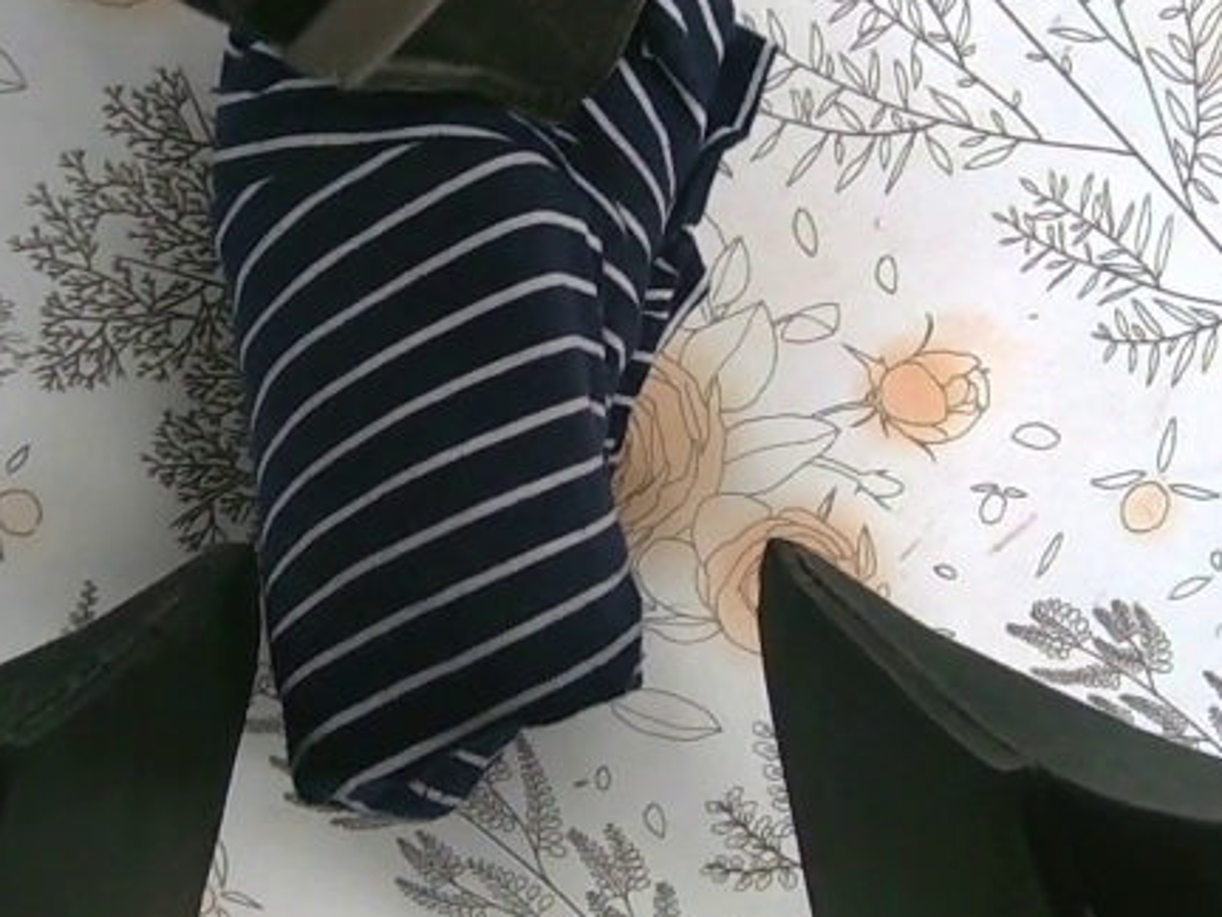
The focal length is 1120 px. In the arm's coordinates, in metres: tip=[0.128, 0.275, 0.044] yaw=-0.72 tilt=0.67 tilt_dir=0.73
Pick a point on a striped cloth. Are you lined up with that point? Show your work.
Striped cloth: at (465, 275)
Going straight down, the gripper lands at: (508, 571)
Gap right in the image ≈ -0.007 m
Gap up in the image ≈ 0.041 m
Image right, in the arm's axes = (cos(yaw), sin(yaw)) = (cos(-0.72), sin(-0.72)) = (0.752, -0.659)
Image up, in the arm's axes = (-sin(yaw), cos(yaw)) = (0.659, 0.752)
Move = gap right × image right + gap up × image up = -0.007 × (0.752, -0.659) + 0.041 × (0.659, 0.752) = (0.022, 0.035) m
Target = tip + move = (0.128, 0.275) + (0.022, 0.035) = (0.150, 0.310) m
Distance to move = √(0.022² + 0.035²) = 0.041 m
Lined up (within 0.02 m)? 0.041 ≥ 0.02, so no
